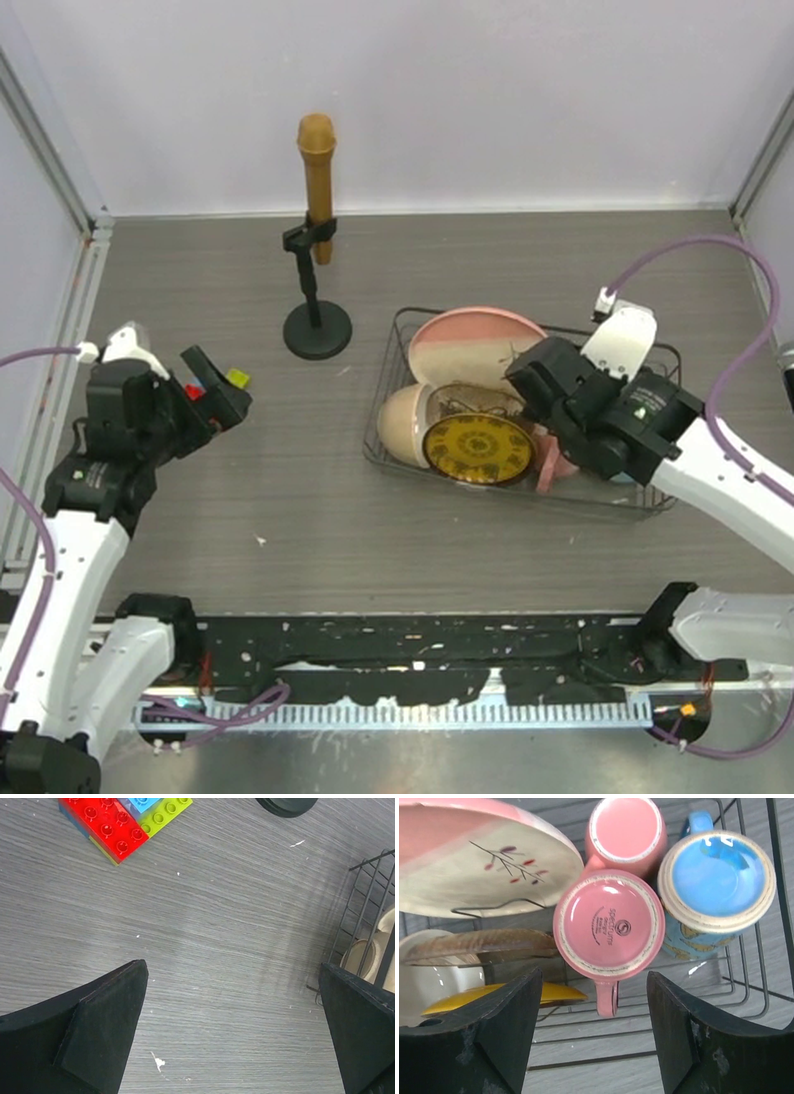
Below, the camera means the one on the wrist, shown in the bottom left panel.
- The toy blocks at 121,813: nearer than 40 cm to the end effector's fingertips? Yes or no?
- yes
